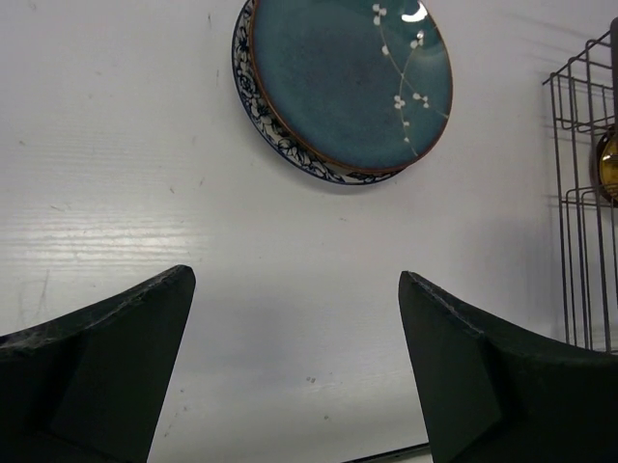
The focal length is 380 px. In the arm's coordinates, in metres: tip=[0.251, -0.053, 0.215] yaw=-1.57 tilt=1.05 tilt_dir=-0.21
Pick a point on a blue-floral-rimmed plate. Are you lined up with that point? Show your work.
Blue-floral-rimmed plate: at (258, 110)
Where the gripper would land, going straight down: (221, 281)
Error right in the image ≈ 0.018 m
Error up in the image ≈ 0.145 m
Image right, in the arm's axes = (cos(yaw), sin(yaw)) = (cos(-1.57), sin(-1.57)) = (0.001, -1.000)
Image up, in the arm's axes = (-sin(yaw), cos(yaw)) = (1.000, 0.001)
Move = error right × image right + error up × image up = 0.018 × (0.001, -1.000) + 0.145 × (1.000, 0.001) = (0.145, -0.018) m
New position = tip + move = (0.251, -0.053) + (0.145, -0.018) = (0.396, -0.071) m
Distance to move = √(0.145² + (-0.018)²) = 0.146 m
Lined up (within 0.02 m)? 0.146 ≥ 0.02, so no
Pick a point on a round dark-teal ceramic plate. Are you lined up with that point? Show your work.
Round dark-teal ceramic plate: at (352, 72)
Where the gripper would land, going straight down: (221, 281)
Error right in the image ≈ 0.112 m
Error up in the image ≈ 0.205 m
Image right, in the arm's axes = (cos(yaw), sin(yaw)) = (cos(-1.57), sin(-1.57)) = (0.001, -1.000)
Image up, in the arm's axes = (-sin(yaw), cos(yaw)) = (1.000, 0.001)
Move = error right × image right + error up × image up = 0.112 × (0.001, -1.000) + 0.205 × (1.000, 0.001) = (0.205, -0.112) m
New position = tip + move = (0.251, -0.053) + (0.205, -0.112) = (0.456, -0.165) m
Distance to move = √(0.205² + (-0.112)²) = 0.234 m
Lined up (within 0.02 m)? 0.234 ≥ 0.02, so no
